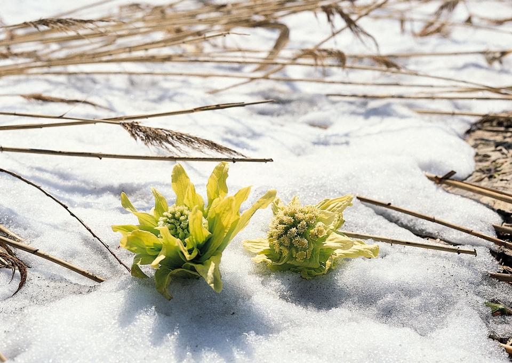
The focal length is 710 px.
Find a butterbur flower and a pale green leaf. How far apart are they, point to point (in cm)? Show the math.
Butterbur flower: at (187, 230), depth ≈ 49.7 cm
Pale green leaf: at (217, 183), depth ≈ 52.4 cm
Gap in the image plane ≈ 3.8 cm
Depth gap = 52.4 - 49.7 = 2.7 cm
Straight-line distance = √(gap in the image plane² + depth gap²) = √(3.8² + 2.7²) = 4.7 cm
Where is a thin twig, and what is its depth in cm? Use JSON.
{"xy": [410, 243], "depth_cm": 54.7}
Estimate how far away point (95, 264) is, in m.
0.540
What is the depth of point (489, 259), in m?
0.562
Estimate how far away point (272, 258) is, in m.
0.526
